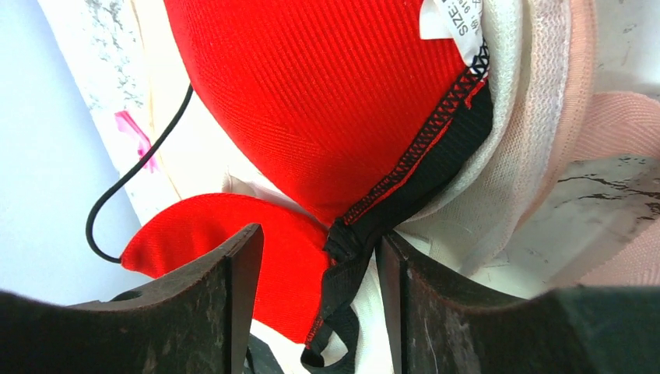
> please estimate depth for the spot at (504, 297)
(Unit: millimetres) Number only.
71
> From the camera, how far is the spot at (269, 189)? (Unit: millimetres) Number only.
192
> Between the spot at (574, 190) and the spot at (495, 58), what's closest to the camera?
spot at (495, 58)
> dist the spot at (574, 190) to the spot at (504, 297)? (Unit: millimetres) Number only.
56
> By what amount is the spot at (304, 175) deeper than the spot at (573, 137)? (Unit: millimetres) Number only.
47
